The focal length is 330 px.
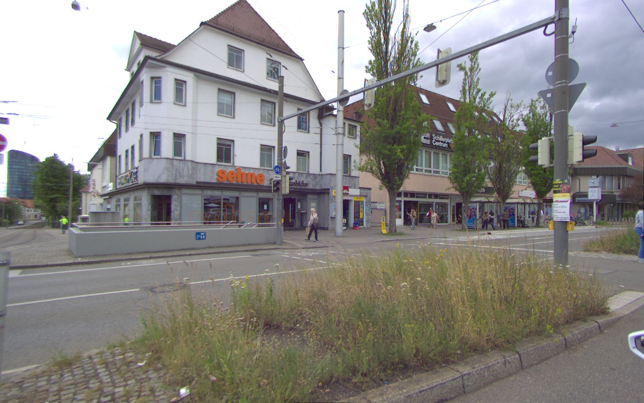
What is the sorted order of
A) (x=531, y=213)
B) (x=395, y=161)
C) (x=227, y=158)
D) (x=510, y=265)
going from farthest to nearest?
(x=531, y=213)
(x=227, y=158)
(x=395, y=161)
(x=510, y=265)

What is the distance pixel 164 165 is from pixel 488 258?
710 inches

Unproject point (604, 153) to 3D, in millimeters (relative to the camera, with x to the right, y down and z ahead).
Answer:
(45204, -7831, 53288)

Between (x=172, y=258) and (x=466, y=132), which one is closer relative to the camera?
(x=172, y=258)

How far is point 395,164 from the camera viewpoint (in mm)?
21862

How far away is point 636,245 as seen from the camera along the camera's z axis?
30.8 ft

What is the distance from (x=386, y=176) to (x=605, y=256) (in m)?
13.5

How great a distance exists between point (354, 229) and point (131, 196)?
600 inches

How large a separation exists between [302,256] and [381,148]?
11.3 metres

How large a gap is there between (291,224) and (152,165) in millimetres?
10088

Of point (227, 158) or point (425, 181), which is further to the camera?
point (425, 181)

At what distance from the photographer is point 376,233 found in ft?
66.1

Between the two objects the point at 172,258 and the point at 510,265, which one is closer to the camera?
the point at 510,265

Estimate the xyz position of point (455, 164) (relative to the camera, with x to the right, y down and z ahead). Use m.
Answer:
(10.70, -3.09, 26.90)

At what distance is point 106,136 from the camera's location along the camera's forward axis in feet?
115

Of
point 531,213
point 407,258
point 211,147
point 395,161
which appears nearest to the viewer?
point 407,258

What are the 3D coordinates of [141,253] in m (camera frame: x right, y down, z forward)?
(-6.33, 1.66, 11.44)

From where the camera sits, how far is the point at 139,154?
62.6 feet

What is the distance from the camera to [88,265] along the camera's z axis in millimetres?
9407

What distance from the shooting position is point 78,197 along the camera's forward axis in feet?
230

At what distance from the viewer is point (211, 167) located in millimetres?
20209

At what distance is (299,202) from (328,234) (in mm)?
6430

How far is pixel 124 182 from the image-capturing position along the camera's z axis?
83.3 ft
